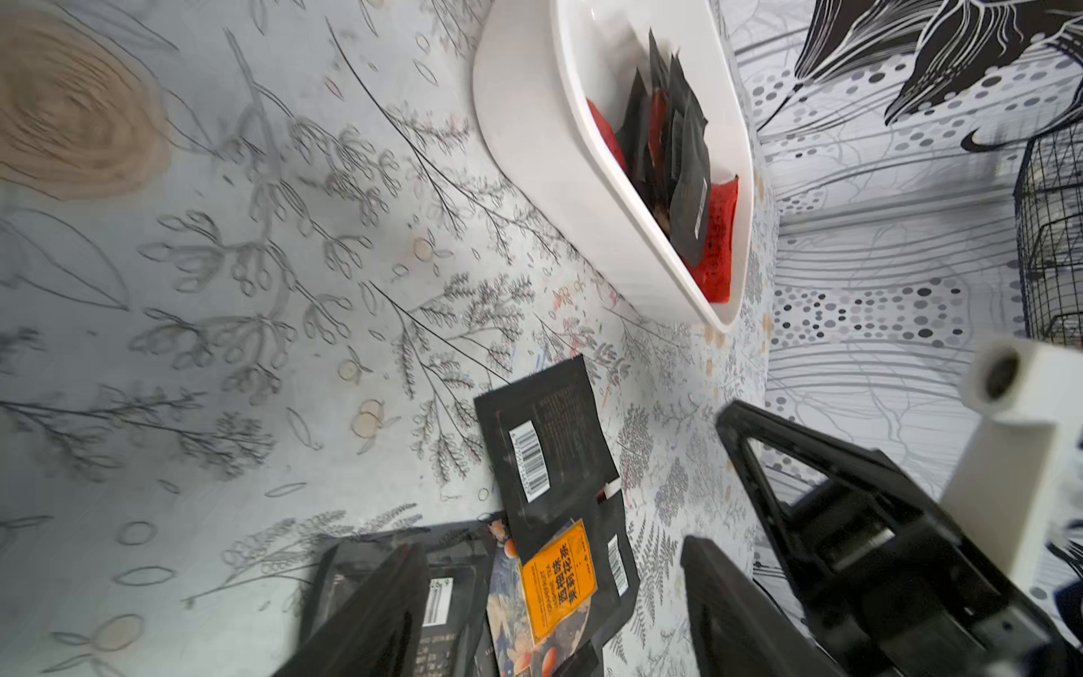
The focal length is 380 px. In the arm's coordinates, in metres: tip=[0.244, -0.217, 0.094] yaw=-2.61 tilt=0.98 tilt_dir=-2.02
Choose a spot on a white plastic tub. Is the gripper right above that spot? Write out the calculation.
White plastic tub: at (562, 52)
Spot straight below the gripper: (379, 483)
Offset right in the image ~ 0.028 m
Offset up in the image ~ 0.142 m
Image right, in the arm's axes = (cos(yaw), sin(yaw)) = (cos(-2.61), sin(-2.61)) = (-0.862, -0.507)
Image up, in the arm's axes = (-sin(yaw), cos(yaw)) = (0.507, -0.862)
Move = offset right * image right + offset up * image up = 0.028 * (-0.862, -0.507) + 0.142 * (0.507, -0.862) = (0.048, -0.137) m
Goal = tip + move = (0.244, -0.217) + (0.048, -0.137) = (0.292, -0.354) m
Distance to move = sqrt(0.048**2 + (-0.137)**2) = 0.145 m
Lined up (within 0.02 m)? 0.145 >= 0.02, so no
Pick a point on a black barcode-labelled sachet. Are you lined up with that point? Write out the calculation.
Black barcode-labelled sachet: at (524, 435)
Spot straight below the gripper: (379, 483)
Offset right in the image ~ 0.074 m
Offset up in the image ~ 0.005 m
Image right, in the arm's axes = (cos(yaw), sin(yaw)) = (cos(-2.61), sin(-2.61)) = (-0.862, -0.507)
Image up, in the arm's axes = (-sin(yaw), cos(yaw)) = (0.507, -0.862)
Move = offset right * image right + offset up * image up = 0.074 * (-0.862, -0.507) + 0.005 * (0.507, -0.862) = (-0.061, -0.042) m
Goal = tip + move = (0.244, -0.217) + (-0.061, -0.042) = (0.183, -0.259) m
Distance to move = sqrt((-0.061)**2 + (-0.042)**2) = 0.074 m
Lined up (within 0.02 m)? 0.074 >= 0.02, so no
